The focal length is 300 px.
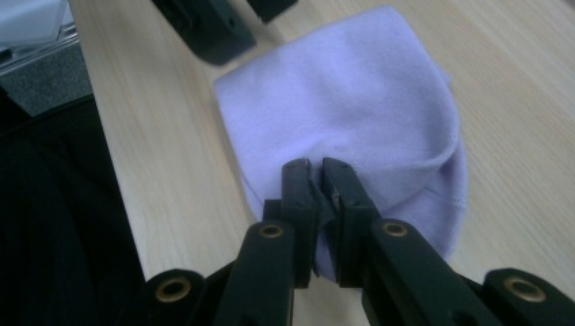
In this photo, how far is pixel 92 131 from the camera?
0.985ft

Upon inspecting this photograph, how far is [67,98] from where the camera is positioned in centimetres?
88.2

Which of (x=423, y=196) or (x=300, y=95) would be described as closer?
(x=423, y=196)

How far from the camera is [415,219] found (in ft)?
0.309

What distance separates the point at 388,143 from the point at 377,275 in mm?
47

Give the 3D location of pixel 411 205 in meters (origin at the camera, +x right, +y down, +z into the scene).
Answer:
(0.040, 0.014, 0.095)

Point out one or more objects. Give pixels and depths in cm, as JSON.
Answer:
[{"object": "cloth", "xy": [353, 88], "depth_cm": 11.2}]

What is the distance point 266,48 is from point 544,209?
0.143m

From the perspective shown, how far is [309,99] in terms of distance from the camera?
11.5cm

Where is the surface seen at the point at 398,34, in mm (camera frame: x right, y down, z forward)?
(45, -51, 118)

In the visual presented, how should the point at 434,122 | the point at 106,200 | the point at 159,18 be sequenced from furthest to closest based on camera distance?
the point at 106,200, the point at 159,18, the point at 434,122

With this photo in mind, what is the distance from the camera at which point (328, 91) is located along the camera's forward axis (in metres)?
0.115

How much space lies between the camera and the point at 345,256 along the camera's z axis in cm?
7.0

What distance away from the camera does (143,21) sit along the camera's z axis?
16.7 centimetres

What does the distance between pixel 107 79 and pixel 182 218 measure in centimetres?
8.8

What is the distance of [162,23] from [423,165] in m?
0.157

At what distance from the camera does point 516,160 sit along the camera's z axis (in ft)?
0.406

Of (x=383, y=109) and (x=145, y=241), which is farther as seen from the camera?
(x=145, y=241)
